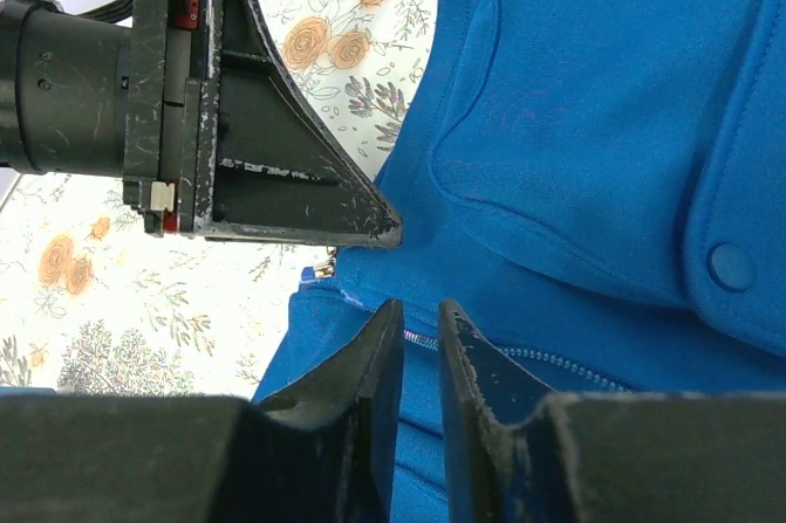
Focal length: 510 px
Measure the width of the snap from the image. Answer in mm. Best guess: 13mm.
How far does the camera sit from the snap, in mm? Looks like 150mm.
